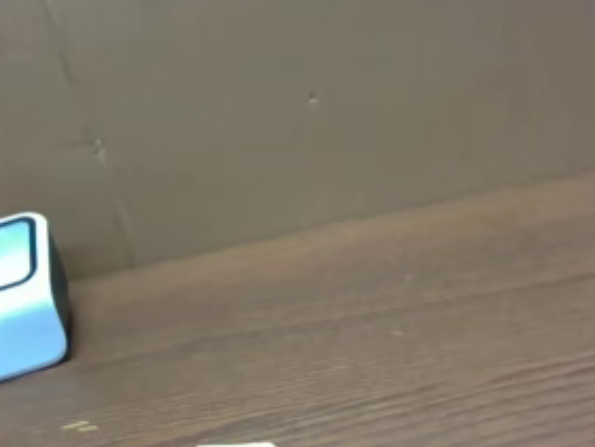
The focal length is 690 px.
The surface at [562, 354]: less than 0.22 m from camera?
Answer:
No.
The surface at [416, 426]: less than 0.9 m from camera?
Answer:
Yes.
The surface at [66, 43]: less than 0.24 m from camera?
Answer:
No.
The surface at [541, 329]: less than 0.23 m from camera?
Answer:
No.
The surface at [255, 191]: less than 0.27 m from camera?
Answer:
No.
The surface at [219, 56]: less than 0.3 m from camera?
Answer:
No.
